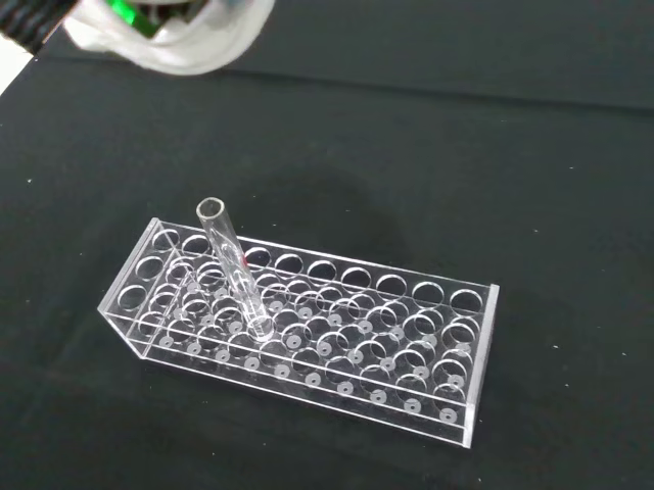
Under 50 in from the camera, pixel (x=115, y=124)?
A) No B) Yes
B
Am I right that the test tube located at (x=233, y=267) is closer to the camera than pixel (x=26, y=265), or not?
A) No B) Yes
B
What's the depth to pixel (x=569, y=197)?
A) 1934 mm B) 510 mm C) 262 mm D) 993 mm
B
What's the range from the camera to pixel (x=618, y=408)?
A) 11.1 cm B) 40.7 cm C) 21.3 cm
B
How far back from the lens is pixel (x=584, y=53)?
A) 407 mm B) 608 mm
B
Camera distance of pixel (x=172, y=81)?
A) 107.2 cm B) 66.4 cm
B
